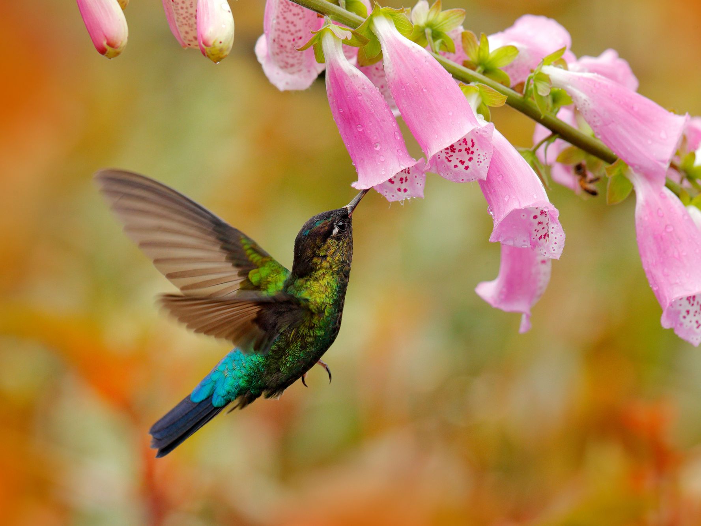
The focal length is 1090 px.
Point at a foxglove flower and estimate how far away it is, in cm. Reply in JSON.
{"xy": [676, 262], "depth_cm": 32.3}
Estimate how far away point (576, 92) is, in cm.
32.8
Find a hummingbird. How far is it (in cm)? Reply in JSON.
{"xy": [236, 295], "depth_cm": 31.3}
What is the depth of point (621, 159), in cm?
32.8
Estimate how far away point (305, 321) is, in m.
0.335
